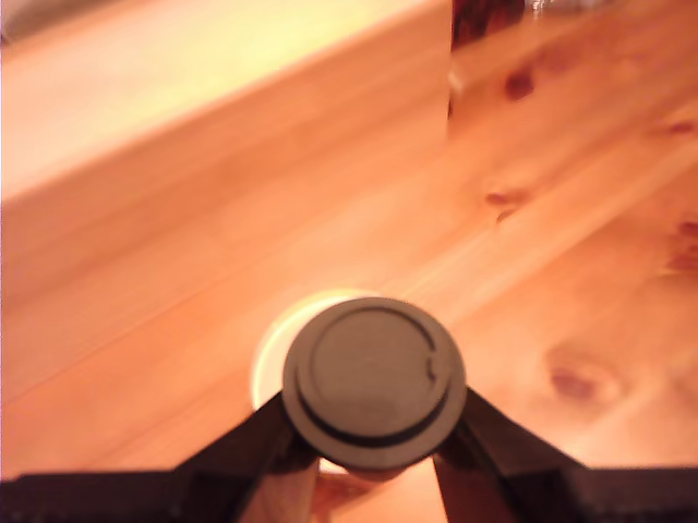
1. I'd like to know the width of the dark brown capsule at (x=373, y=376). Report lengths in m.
Around 0.03 m.
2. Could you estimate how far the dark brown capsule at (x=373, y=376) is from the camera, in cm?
Around 9 cm.
